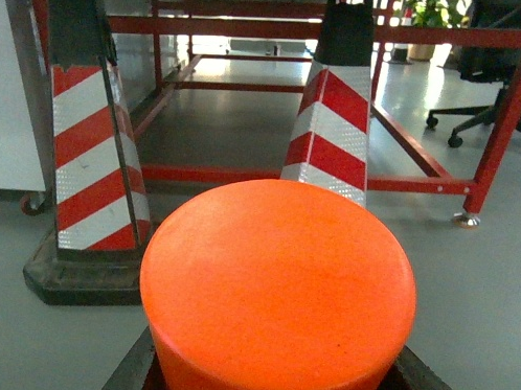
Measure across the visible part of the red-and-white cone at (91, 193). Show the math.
Physical size: about 60.3 cm
Endpoints: (82, 303), (106, 23)
Size in the image = sqrt((106 - 82)^2 + (303 - 23)^2) = 281 px
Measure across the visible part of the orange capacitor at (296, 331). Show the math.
Physical size: about 3.9 cm
Endpoints: (152, 331), (409, 331)
Size in the image = 409 - 152 = 257 px
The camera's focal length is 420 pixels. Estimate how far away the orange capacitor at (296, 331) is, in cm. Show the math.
Distance = focal length * physical size / size in the image = 420 * 3.9 / 257 = 6.4 cm
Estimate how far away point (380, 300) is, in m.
0.066
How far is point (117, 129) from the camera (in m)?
0.895
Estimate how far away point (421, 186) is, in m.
1.314
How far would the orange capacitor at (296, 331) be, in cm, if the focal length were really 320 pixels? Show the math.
Distance = focal length * physical size / size in the image = 320 * 3.9 / 257 = 4.9 cm
